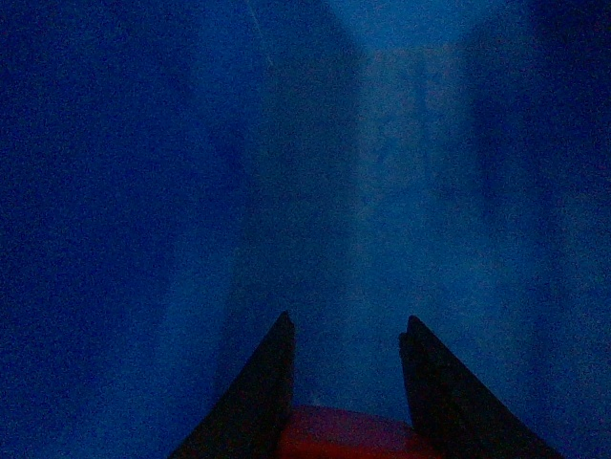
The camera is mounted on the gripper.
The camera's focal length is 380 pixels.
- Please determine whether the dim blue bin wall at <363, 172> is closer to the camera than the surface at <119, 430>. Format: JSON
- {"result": false}
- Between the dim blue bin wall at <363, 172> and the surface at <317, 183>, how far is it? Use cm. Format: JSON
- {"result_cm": 3.2}
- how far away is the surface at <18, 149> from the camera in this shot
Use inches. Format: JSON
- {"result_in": 4.6}
